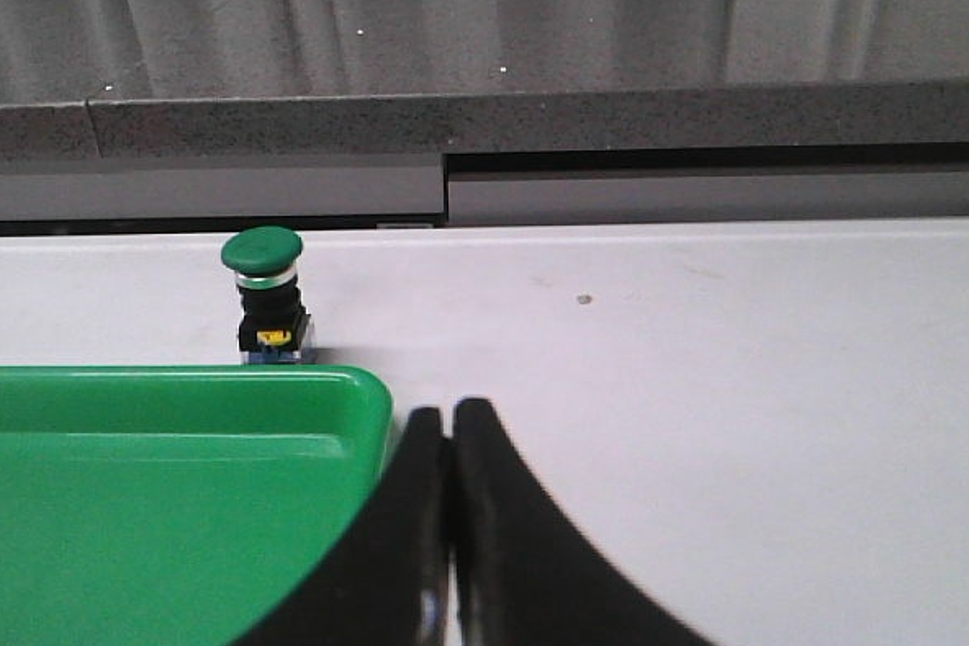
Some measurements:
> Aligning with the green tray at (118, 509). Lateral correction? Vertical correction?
14.0 centimeters to the left, 15.2 centimeters down
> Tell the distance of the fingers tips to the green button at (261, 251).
roughly 27.6 centimeters
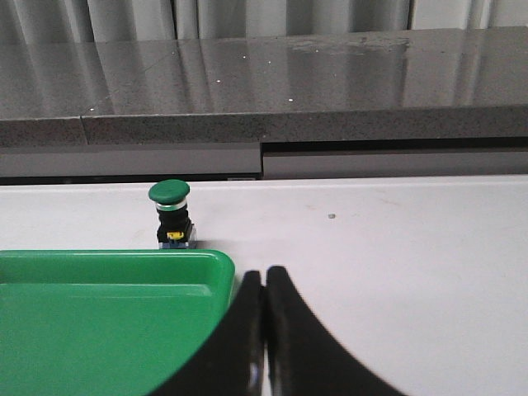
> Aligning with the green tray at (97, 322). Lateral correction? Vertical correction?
14.1 centimeters to the left, 15.3 centimeters down
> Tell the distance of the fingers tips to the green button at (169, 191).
roughly 27.7 centimeters
